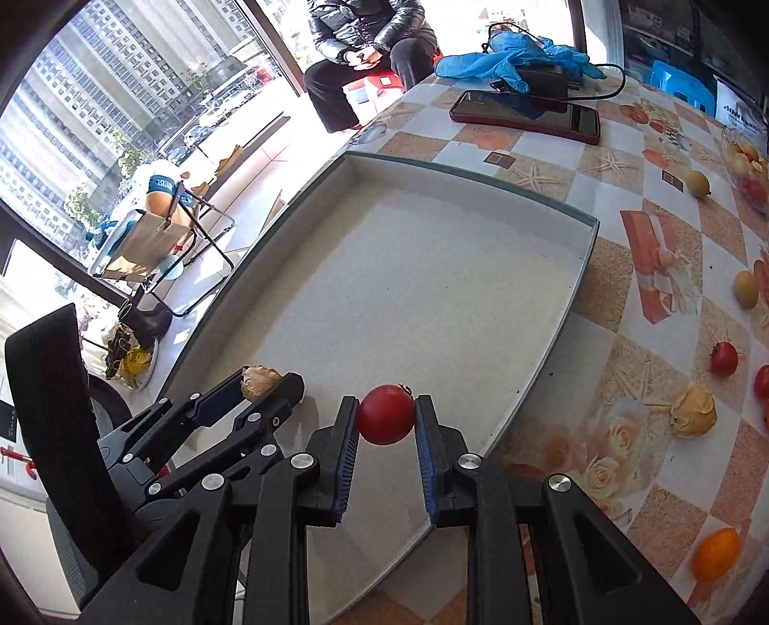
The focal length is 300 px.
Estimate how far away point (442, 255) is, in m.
0.191
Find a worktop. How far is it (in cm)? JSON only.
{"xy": [625, 307], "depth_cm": 13.8}
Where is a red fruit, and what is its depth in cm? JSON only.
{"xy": [387, 414], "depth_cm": 11.0}
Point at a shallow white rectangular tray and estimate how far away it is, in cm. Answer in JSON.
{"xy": [480, 268], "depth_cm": 17.8}
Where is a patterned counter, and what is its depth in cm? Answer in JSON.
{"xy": [639, 365], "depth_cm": 12.3}
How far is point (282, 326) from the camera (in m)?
0.210
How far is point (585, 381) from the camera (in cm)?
13.4
